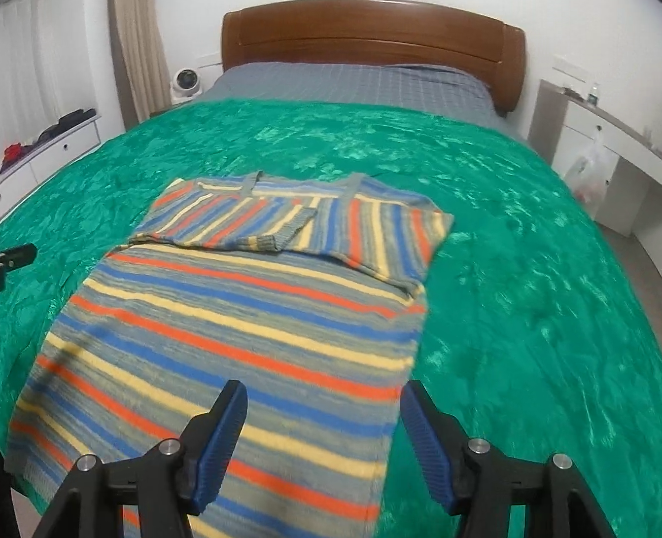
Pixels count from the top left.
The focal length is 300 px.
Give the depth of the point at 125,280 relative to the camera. Approximately 25.9 cm.
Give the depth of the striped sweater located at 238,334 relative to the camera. Approximately 22.0 cm.
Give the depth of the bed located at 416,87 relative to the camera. Approximately 112.9 cm.
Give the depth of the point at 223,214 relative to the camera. Approximately 34.7 cm.
